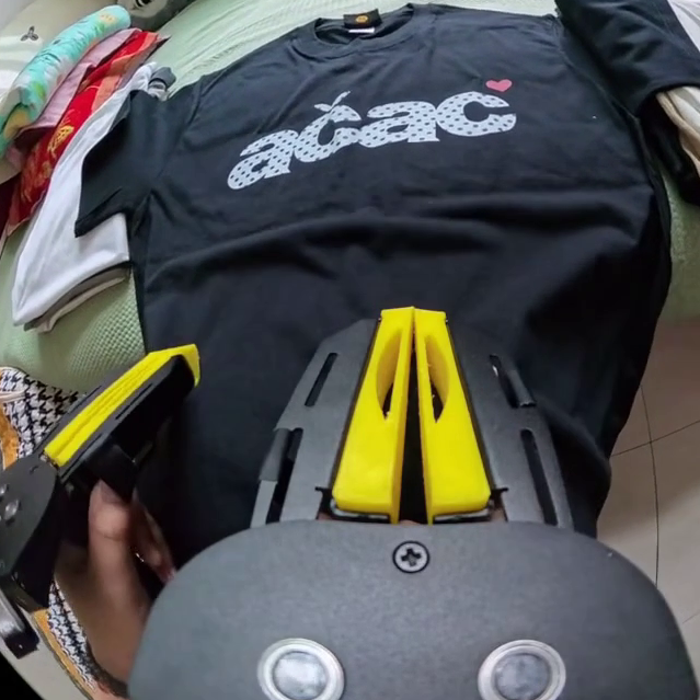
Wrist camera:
[request] Estimate how far pixel (208, 152) lies from pixel (264, 291) in the physical scene. Measure in mm. Tell me briefly.
[reply] The real-world distance between pixel (264, 291) and pixel (208, 152) is approximately 190 millimeters.
[request] How far away from the viewer does pixel (628, 540) sit, in mm? Tell me briefly.
[reply] Along the camera's viewing axis, pixel (628, 540) is 390 millimeters out.
[request] For this image, determine the depth of pixel (264, 291). Measure in mm. Tell me briefly.
[reply] The distance between the lens and pixel (264, 291) is 213 millimeters.
